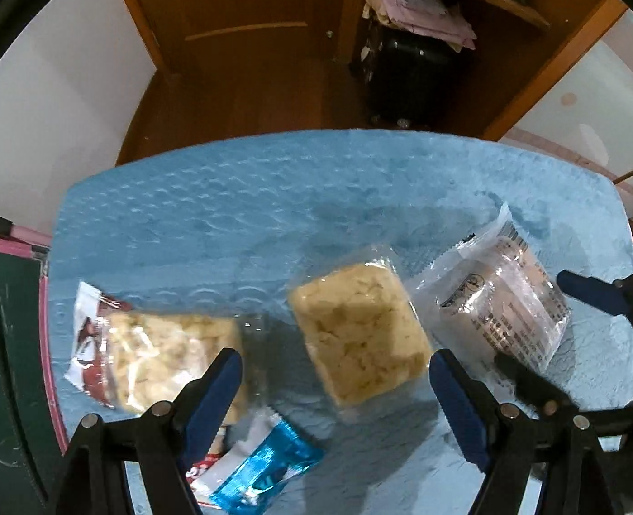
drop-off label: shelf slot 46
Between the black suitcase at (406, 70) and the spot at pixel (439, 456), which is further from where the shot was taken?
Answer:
The black suitcase at (406, 70).
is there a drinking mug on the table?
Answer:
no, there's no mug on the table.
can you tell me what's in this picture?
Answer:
a few packaged snacks, including flat yellowish blocks in clear wrappers and a shiny blue packet, sit on a blue covered table with black and blue gripper jaws reaching in from the bottom and right.
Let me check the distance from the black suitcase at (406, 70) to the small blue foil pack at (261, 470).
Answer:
93.0 cm.
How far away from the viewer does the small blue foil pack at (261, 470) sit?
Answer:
12.6 cm.
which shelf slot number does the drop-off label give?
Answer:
it gives shelf slot 46.
